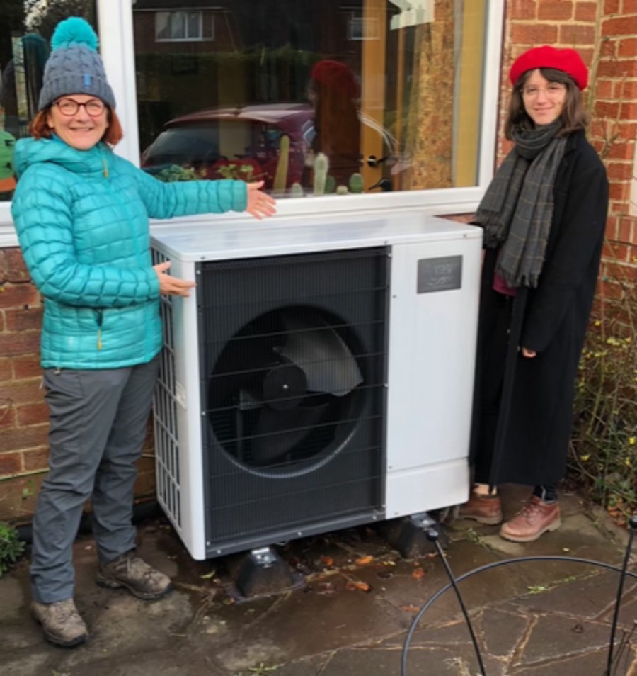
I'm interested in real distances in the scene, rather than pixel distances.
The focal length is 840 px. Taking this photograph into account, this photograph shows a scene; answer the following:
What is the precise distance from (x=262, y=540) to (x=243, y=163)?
1.54m

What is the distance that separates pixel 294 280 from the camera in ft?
9.20

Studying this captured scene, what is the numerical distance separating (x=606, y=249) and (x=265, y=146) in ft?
5.53

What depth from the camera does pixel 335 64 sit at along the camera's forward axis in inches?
143

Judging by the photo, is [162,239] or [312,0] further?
[312,0]

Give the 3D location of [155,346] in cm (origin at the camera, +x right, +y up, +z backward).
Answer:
(-53, -3, -275)

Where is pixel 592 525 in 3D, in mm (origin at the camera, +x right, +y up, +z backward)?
(1152, -788, -3551)

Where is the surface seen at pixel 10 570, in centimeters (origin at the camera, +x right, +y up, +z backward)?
(-115, -87, -315)

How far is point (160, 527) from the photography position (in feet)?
11.4

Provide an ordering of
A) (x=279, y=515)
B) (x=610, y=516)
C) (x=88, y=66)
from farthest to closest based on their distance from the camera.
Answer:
(x=610, y=516) → (x=279, y=515) → (x=88, y=66)

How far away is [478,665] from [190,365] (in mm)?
1298

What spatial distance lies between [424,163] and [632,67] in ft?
3.25

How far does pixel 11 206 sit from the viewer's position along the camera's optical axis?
2.56 m

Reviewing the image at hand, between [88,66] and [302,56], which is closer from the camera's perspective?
[88,66]

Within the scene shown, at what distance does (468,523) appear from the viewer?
139 inches

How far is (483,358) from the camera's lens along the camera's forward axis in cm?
332

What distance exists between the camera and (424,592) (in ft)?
10.00

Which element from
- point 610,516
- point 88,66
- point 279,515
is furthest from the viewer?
point 610,516

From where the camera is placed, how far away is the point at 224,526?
116 inches

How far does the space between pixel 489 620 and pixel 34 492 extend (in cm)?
180

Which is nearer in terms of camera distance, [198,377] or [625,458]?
[198,377]

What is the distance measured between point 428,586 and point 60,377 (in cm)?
151

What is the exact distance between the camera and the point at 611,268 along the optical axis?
3.96 meters
